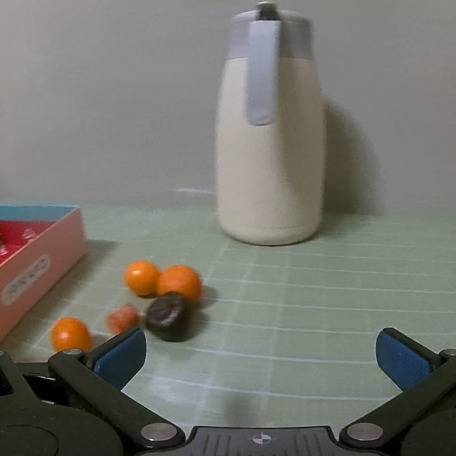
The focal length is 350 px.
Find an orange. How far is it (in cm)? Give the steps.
Position in the image: (177, 278)
Opposite edges: (159, 277), (201, 287)
Apparent size = √((201 - 159)² + (287 - 277)²) = 43 px
True size ≈ 3.7 cm
Distance = focal length · true size / apparent size = 350 · 3.7 / 43 = 30.1 cm
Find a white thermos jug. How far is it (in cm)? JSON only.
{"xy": [266, 75], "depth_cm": 29.1}
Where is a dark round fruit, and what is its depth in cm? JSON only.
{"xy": [167, 316], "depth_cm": 24.8}
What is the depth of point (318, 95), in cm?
36.6
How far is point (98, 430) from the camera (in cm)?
5.4
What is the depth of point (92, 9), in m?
0.46
